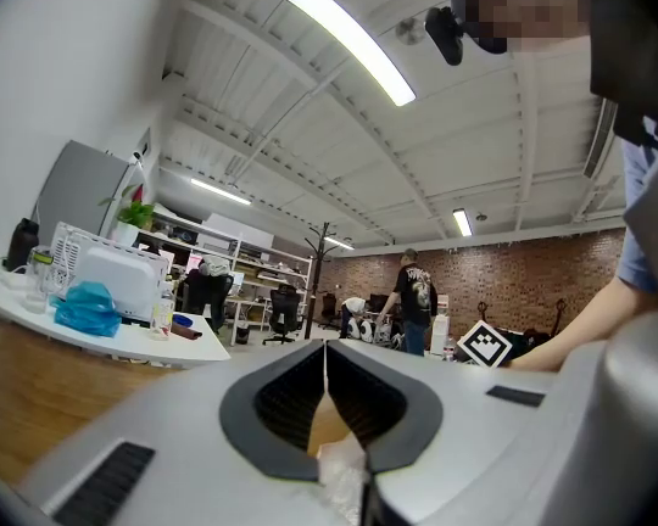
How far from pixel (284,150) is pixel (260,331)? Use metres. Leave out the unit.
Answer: 3.16
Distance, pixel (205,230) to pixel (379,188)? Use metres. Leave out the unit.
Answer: 3.20
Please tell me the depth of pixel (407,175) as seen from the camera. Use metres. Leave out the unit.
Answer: 2.28
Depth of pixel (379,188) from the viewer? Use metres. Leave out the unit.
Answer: 2.83
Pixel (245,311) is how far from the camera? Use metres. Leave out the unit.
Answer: 3.38
